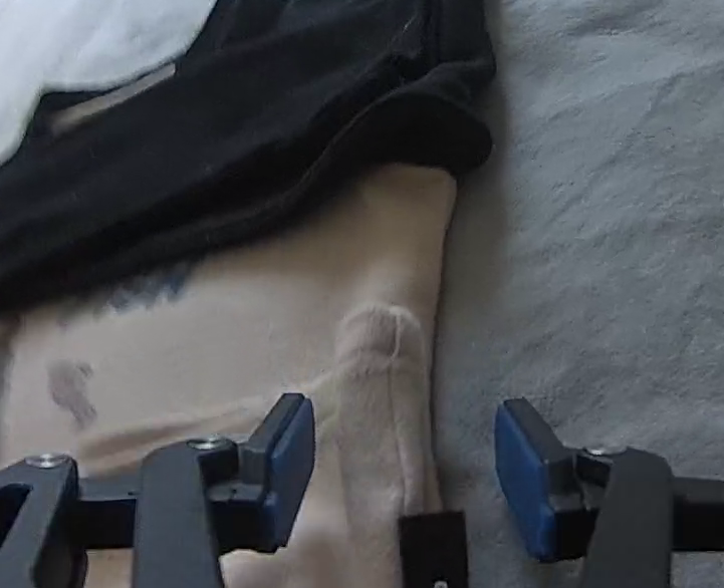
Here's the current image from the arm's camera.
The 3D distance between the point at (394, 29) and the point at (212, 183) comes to 0.091 m.
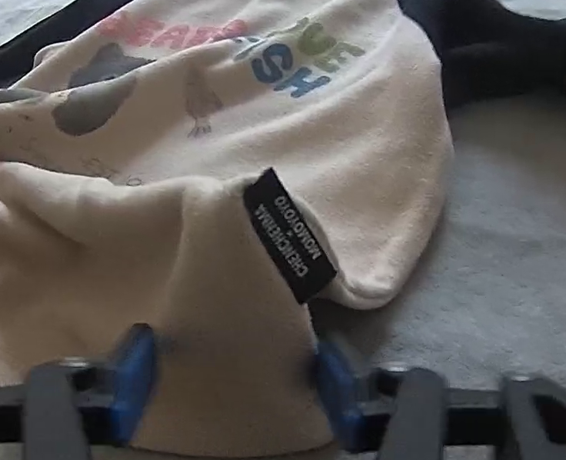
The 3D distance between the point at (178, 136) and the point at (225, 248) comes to 0.171 m.
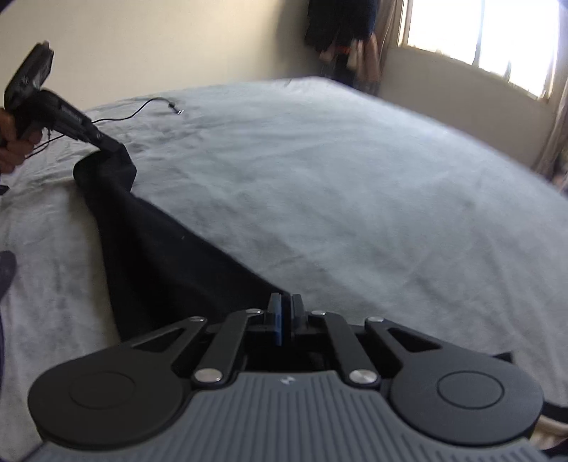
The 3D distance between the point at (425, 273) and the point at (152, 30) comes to 1.716 m.
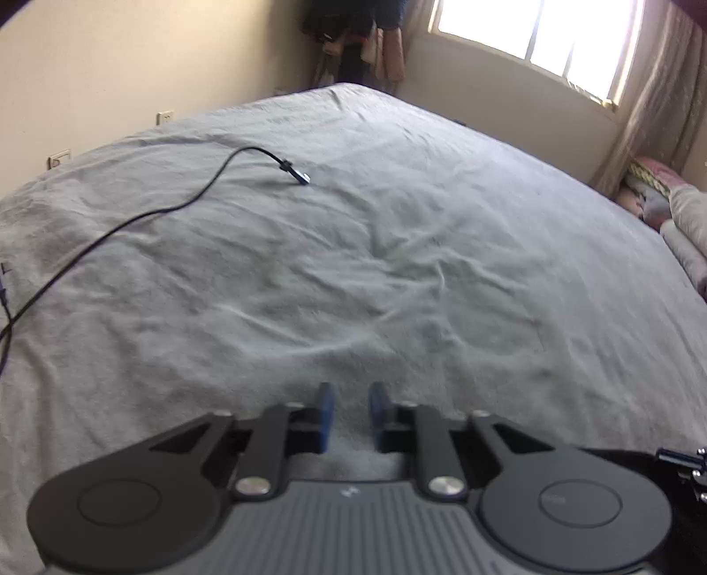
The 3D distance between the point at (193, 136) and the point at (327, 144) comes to 0.229 m.
